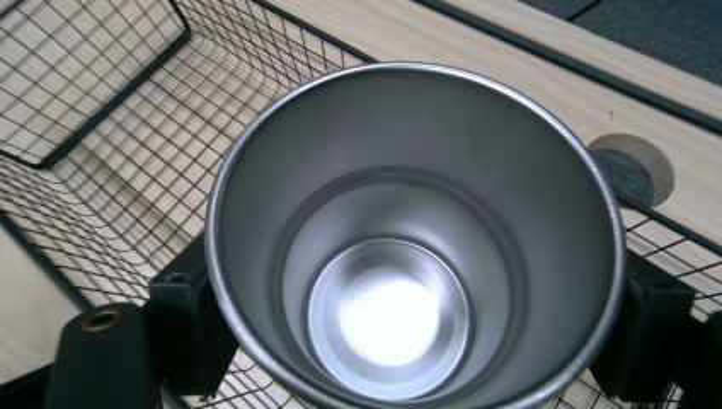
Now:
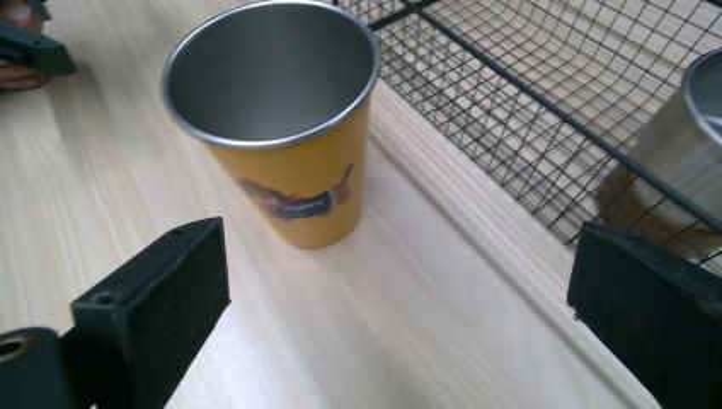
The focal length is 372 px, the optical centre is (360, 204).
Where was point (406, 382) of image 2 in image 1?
out of view
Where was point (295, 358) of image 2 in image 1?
out of view
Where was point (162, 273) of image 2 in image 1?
on the gripper
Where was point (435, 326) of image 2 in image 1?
out of view
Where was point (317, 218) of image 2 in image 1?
out of view
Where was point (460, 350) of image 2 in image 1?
out of view
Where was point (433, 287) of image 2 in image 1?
out of view
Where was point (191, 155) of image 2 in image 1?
out of view
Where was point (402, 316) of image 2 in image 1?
out of view
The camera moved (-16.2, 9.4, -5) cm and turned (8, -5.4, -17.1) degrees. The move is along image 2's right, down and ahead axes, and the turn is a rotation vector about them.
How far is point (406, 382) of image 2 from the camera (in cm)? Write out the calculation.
In image 1: out of view, so can't triangulate
Depth by eye ~ 18.6 cm
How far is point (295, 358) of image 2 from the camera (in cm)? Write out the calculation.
In image 1: out of view, so can't triangulate
Depth by eye ~ 19.4 cm
